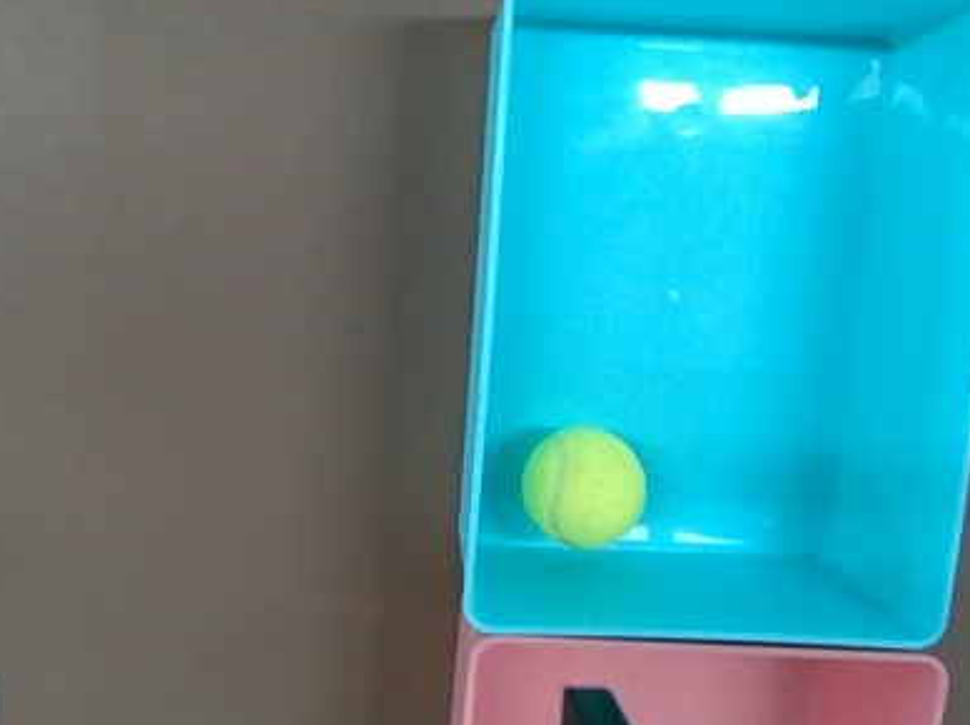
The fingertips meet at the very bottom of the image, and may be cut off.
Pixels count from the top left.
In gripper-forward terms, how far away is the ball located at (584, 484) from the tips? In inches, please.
~13.2 in
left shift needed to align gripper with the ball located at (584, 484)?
no
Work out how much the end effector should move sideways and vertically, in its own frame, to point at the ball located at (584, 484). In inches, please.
right: 5.4 in, down: 1.8 in
